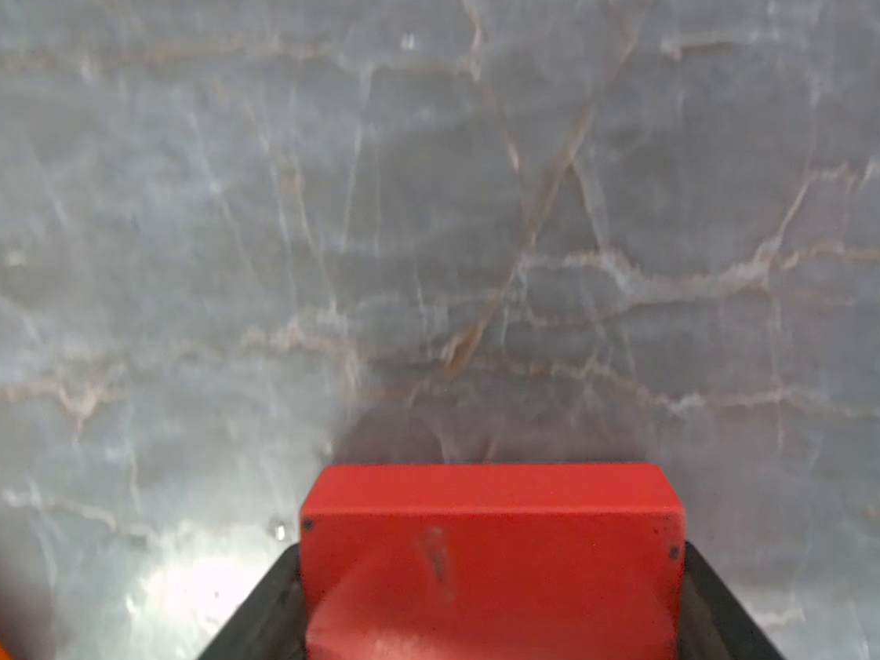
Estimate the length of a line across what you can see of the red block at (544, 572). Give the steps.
Physical span ≈ 6.0 cm
Opposite edges: (301, 574), (682, 571)
Span in pixels = √((682 - 301)² + (574 - 571)²) = 381 px
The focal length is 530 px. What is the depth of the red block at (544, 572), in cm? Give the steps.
Depth = focal length · physical span / span in pixels = 530 · 6.0 / 381 = 8.3 cm
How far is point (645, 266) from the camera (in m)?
0.096
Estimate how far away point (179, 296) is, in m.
0.096
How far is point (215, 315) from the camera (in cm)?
9.7
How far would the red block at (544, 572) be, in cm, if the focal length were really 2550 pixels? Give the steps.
Depth = focal length · physical span / span in pixels = 2550 · 6.0 / 381 = 40.2 cm
